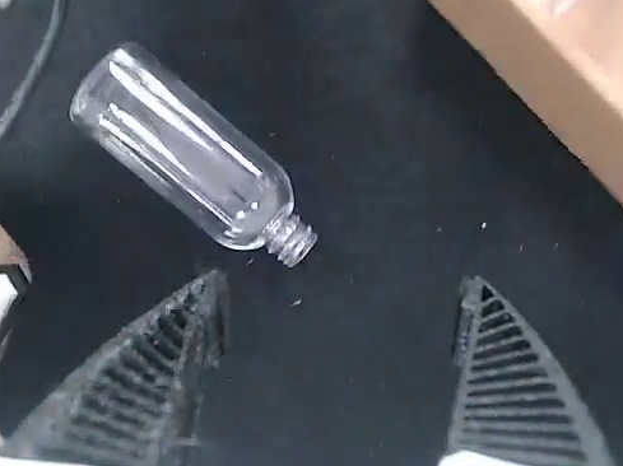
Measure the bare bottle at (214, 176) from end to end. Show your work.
Actual span ≈ 12.2 cm
Endpoints: (90, 70), (306, 254)
Span in the image = sqrt((306 - 90)^2 + (254 - 70)^2) = 284 px
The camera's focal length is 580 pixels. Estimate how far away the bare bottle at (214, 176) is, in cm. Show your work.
Distance = focal length * actual span / span in the image = 580 * 12.2 / 284 = 24.9 cm
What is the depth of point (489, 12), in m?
0.235
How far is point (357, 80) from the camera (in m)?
0.261
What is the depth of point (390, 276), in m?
0.264
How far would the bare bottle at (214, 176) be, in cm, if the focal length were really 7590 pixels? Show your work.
Distance = focal length * actual span / span in the image = 7590 * 12.2 / 284 = 326.0 cm
